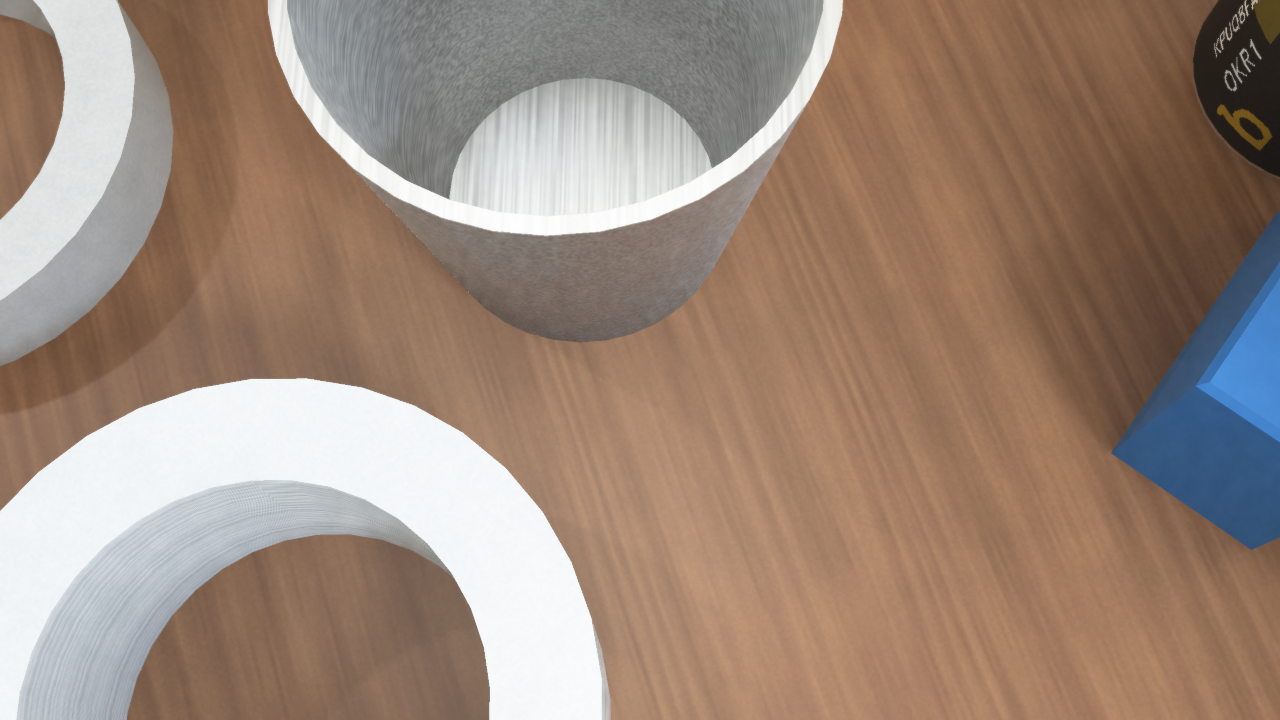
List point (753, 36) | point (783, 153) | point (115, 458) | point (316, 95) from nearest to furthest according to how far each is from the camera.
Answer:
point (316, 95) < point (115, 458) < point (753, 36) < point (783, 153)

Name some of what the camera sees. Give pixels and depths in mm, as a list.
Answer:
- cup (561,136): 302 mm

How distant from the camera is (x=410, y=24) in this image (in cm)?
26.4

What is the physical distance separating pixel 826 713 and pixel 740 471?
0.050m

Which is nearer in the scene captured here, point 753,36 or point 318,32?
point 318,32

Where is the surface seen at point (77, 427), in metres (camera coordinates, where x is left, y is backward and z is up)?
(0.116, -0.287, -0.014)

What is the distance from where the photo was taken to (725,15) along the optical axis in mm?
266

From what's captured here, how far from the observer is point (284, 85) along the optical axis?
312mm

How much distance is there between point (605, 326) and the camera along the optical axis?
0.908ft

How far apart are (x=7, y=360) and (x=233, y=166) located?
0.062 meters

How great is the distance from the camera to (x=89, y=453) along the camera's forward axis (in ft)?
0.774

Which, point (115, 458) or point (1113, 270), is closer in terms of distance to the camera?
point (115, 458)

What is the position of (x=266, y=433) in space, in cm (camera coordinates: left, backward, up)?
(6.4, -23.7, -1.3)

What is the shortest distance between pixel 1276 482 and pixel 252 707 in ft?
0.638

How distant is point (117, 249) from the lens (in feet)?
0.956

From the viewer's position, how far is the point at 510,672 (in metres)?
0.224

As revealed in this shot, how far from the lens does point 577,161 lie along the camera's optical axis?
0.986ft

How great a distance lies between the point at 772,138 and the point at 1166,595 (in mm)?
133
